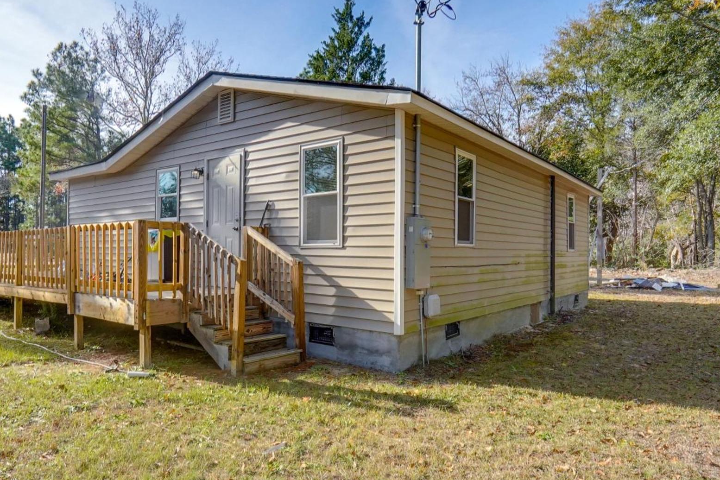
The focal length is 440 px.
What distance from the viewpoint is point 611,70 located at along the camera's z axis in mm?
21798

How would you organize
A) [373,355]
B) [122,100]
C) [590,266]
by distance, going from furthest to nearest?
[590,266] > [122,100] > [373,355]

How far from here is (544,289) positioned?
391 inches

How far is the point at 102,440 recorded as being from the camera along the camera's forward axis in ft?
10.5

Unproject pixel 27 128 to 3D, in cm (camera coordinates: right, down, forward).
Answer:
(-1737, -582, 2205)

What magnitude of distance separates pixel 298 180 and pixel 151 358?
3.08m

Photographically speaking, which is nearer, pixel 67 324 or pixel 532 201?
pixel 67 324

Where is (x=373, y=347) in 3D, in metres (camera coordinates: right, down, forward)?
(0.15, 1.35, 5.57)

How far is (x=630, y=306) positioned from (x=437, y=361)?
836 centimetres

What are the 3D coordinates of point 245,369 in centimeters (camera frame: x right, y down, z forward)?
(-133, 149, 503)

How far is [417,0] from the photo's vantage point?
8.54 meters

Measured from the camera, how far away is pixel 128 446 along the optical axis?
3118 mm

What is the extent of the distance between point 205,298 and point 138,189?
4649 mm

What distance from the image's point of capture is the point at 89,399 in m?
4.04

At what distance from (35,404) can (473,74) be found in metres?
25.5

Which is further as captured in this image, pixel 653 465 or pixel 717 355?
pixel 717 355

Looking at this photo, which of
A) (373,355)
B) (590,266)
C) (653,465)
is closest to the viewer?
(653,465)

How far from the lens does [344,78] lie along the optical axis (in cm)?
2117

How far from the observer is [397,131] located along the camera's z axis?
5.43m

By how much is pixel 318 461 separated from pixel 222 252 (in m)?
2.82

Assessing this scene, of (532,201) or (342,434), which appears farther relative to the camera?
(532,201)

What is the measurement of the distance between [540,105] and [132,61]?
2174 centimetres

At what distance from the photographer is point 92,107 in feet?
75.2
